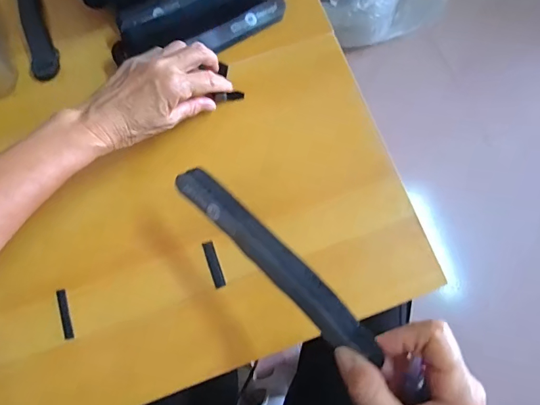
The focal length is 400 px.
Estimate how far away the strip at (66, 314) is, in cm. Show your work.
Endpoints: (60, 289), (69, 339)
Physical size ≈ 4.8 cm
Size in the image = √((69 − 60)² + (339 − 289)²) = 51 px
Distance from the camera = focal length × physical size ÷ size in the image = 400 × 4.8 ÷ 51 = 37.6 cm
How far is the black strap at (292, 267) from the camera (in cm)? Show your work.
Endpoints: (187, 170), (380, 367)
Physical size ≈ 19.9 cm
Size in the image = √((380 − 187)² + (367 − 170)²) = 276 px
Distance from the camera = focal length × physical size ÷ size in the image = 400 × 19.9 ÷ 276 = 28.8 cm
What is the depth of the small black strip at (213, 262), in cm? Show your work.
Endpoints: (206, 242), (221, 287)
Physical size ≈ 4.7 cm
Size in the image = √((221 − 206)² + (287 − 242)²) = 47 px
Distance from the camera = focal length × physical size ÷ size in the image = 400 × 4.7 ÷ 47 = 40.0 cm
